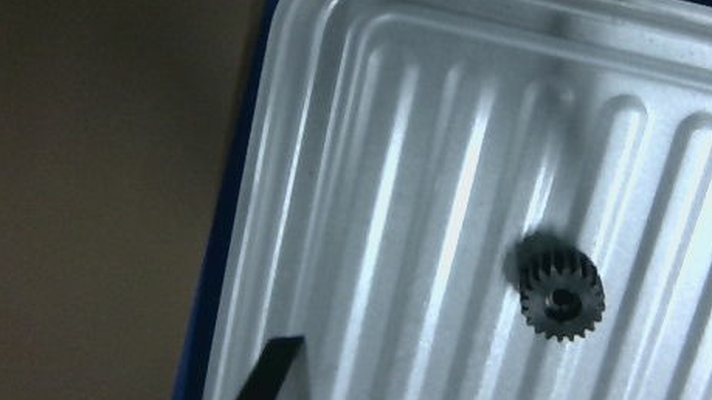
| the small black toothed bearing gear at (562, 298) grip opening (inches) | 0.8 |
